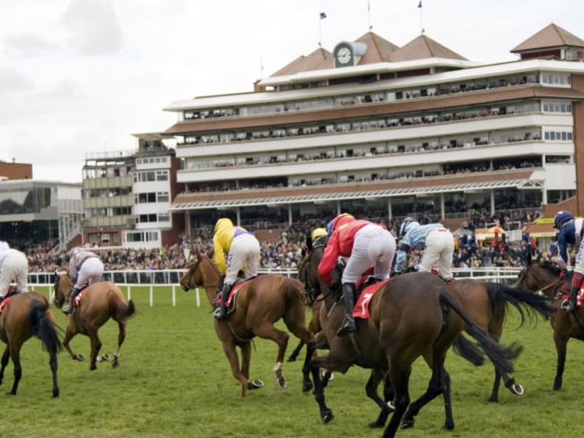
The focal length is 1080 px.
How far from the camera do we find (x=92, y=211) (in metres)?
79.8

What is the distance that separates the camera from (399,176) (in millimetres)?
66045

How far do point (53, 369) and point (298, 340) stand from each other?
22.4ft

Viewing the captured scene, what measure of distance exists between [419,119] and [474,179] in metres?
6.25

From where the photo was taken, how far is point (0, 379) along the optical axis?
13501 mm

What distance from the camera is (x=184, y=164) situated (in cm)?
7630

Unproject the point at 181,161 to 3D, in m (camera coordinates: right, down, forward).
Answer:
(-7.85, -4.09, 77.51)

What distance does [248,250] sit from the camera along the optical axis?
11696mm

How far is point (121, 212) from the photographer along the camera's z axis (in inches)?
3120

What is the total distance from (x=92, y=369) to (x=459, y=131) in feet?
166

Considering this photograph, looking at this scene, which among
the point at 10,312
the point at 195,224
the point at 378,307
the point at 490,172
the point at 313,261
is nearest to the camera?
the point at 378,307

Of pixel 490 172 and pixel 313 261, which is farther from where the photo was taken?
pixel 490 172

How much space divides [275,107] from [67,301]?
184 feet

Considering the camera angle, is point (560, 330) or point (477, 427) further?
point (560, 330)

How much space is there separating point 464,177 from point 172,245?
22716 mm

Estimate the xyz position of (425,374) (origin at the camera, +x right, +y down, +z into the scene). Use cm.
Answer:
(155, 181, 1256)

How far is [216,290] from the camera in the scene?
12861mm

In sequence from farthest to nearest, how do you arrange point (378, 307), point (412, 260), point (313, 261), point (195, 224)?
point (195, 224) → point (412, 260) → point (313, 261) → point (378, 307)

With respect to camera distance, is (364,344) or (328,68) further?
(328,68)

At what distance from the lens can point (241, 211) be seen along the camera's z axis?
237ft

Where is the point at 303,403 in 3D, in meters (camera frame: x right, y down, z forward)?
(0.11, 1.84, 10.82)

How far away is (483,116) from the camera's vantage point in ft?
206

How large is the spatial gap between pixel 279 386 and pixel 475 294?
2448 millimetres
